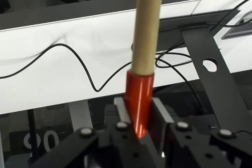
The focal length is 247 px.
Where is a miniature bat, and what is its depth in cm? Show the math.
Pixel: (145, 52)
Edges: (132, 49), (155, 51)
Apparent size = √((155 − 132)² + (51 − 49)²) = 23 px
True size ≈ 1.4 cm
Depth = focal length × true size ÷ apparent size = 247 × 1.4 ÷ 23 = 15.0 cm
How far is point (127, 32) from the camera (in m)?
0.65
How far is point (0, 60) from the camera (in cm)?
66.4
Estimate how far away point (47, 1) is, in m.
1.57
